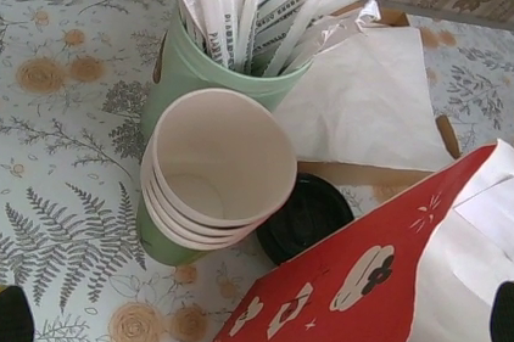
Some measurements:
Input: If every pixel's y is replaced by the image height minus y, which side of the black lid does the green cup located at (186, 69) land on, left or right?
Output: Left.
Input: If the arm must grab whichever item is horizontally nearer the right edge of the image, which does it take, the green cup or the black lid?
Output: The black lid.
